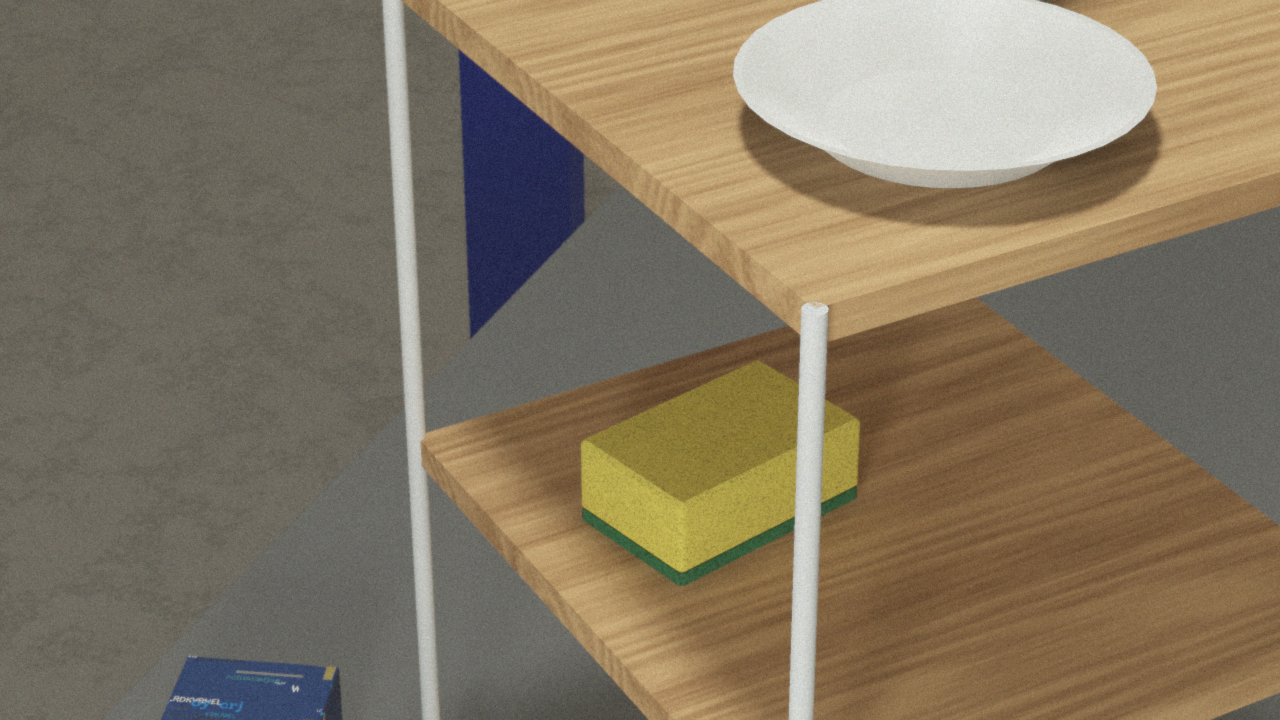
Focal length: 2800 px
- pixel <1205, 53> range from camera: 1.03 meters.
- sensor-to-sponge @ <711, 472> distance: 1.12 meters.
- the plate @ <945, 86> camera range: 1.00 meters.
